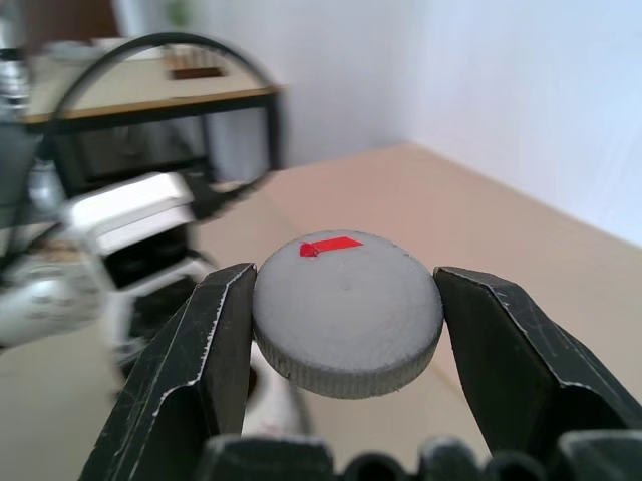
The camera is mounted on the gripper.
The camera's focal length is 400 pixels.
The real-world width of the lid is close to 0.045 m.
